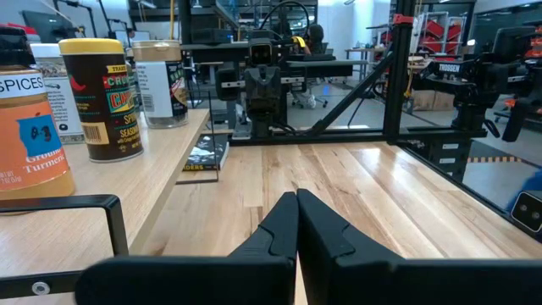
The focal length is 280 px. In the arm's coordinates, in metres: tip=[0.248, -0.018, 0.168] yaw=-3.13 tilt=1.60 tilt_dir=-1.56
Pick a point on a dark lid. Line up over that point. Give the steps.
Dark lid: pixel (15, 53)
Where the gripper would land: below the picture
Offset right in the picture ≈ -0.162 m
Offset up in the picture ≈ 0.074 m
Picture right, in the arm's axes = (cos(yaw), sin(yaw)) = (cos(-3.13), sin(-3.13)) = (-1.000, -0.012)
Picture up, in the arm's axes = (-sin(yaw), cos(yaw)) = (0.012, -1.000)
Move = offset right × picture right + offset up × picture up = -0.162 × (-1.000, -0.012) + 0.074 × (0.012, -1.000) = (0.163, -0.072) m
Target = tip + move = (0.248, -0.018) + (0.163, -0.072) = (0.411, -0.090) m
Distance to move = √(0.163² + (-0.072)²) = 0.178 m
Already lined up (within 0.02 m)? 0.178 ≥ 0.02, so no
